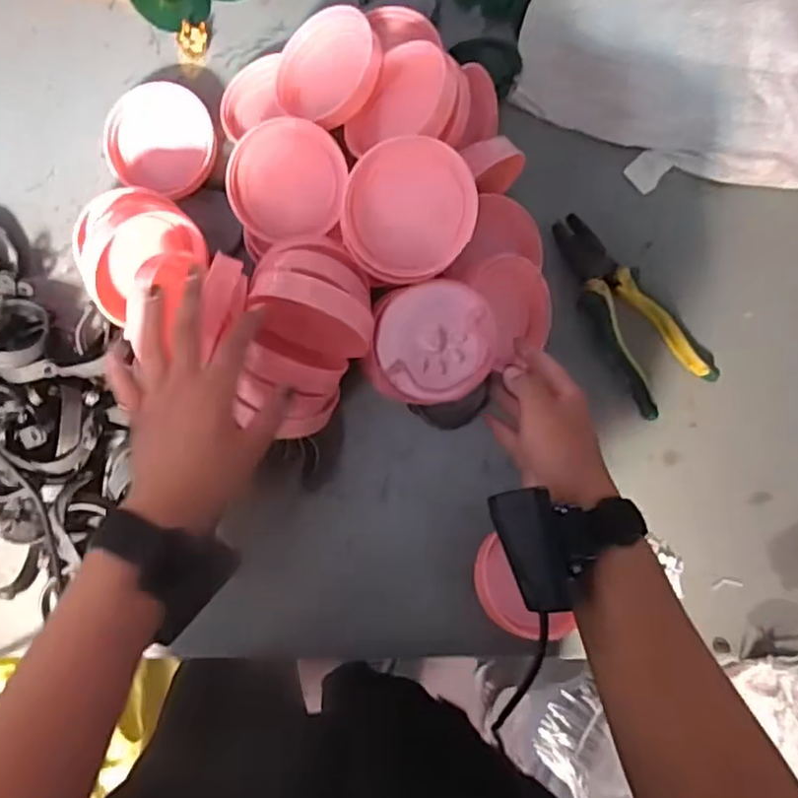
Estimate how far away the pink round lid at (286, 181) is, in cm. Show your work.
Opposite edges: (279, 116), (279, 242)
Actual size across the line of sight ≈ 10.3 cm
Size in the image = 242 − 116 = 126 px
Focal length ≈ 660 px
Distance from the camera = focal length × actual size / size in the image = 660 × 10.3 / 126 = 54.0 cm
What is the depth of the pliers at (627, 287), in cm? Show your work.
Opposite edges: (551, 230), (657, 408)
Actual size across the line of sight ≈ 18.8 cm
Size in the image = √((657 − 551)² + (408 − 230)²) = 207 px
Distance from the camera = focal length × actual size / size in the image = 660 × 18.8 / 207 = 59.9 cm
